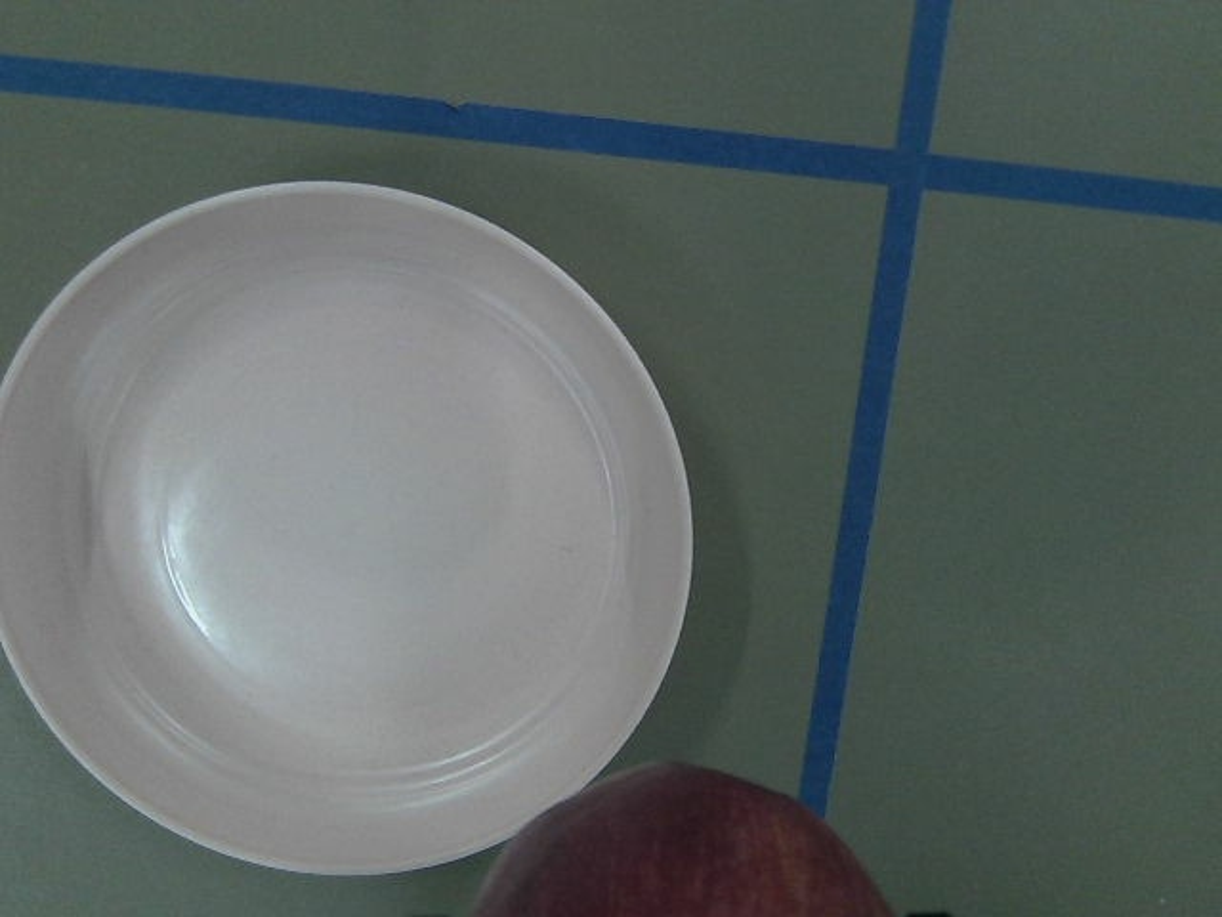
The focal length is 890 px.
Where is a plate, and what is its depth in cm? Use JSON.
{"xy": [346, 511], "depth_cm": 27.7}
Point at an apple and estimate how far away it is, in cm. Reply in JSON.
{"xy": [659, 839], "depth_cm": 16.1}
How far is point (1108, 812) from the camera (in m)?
0.307
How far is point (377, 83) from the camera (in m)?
0.262
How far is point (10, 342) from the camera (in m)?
0.274
